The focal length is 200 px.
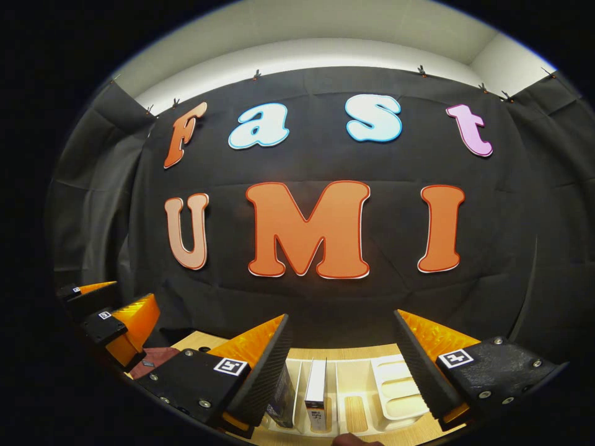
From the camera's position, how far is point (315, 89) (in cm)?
54.4

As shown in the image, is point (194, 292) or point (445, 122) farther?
point (194, 292)

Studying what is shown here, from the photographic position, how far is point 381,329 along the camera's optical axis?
559 mm

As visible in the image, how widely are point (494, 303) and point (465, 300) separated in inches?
6.96

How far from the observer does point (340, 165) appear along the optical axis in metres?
0.513

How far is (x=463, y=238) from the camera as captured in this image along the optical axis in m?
0.447

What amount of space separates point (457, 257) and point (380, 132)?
1.613 ft

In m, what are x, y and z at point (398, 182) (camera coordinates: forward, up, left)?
(0.475, 0.126, -0.263)

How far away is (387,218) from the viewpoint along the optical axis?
487 mm

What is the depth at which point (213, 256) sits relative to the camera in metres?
0.608

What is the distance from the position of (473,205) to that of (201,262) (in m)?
0.912

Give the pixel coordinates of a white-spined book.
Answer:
(316, 394)

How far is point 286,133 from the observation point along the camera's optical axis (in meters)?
0.558

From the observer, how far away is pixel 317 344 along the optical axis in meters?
0.615

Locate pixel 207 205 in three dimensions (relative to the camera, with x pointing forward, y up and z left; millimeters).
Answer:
(600, 63, 293)

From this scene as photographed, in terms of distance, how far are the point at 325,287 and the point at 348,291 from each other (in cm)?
7.0

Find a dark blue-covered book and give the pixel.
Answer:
(283, 400)
